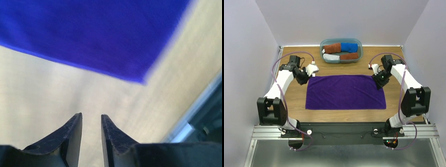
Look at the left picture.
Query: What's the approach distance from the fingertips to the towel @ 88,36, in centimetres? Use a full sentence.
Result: Moving straight along its axis, the tool tip reaches the level of the towel @ 88,36 after 9.4 centimetres.
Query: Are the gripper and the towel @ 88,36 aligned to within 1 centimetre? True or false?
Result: false
